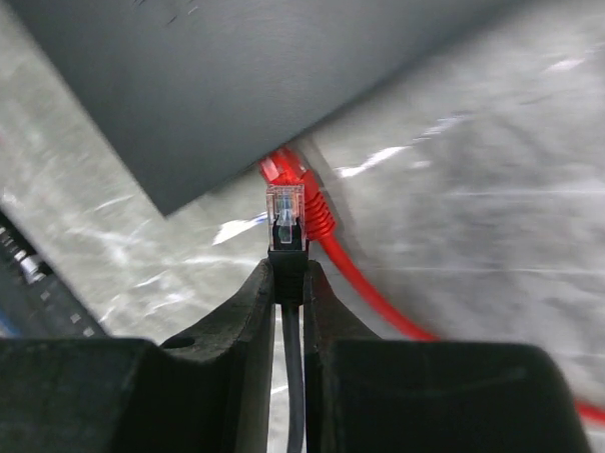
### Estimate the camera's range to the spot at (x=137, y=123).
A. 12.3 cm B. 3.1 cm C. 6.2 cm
A

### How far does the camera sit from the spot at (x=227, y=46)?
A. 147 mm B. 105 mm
B

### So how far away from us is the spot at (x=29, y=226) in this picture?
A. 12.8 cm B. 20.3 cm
B

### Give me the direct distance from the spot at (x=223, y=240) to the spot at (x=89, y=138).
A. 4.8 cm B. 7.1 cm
B

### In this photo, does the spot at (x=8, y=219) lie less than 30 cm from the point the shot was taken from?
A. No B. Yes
B

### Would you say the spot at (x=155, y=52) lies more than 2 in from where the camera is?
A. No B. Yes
B

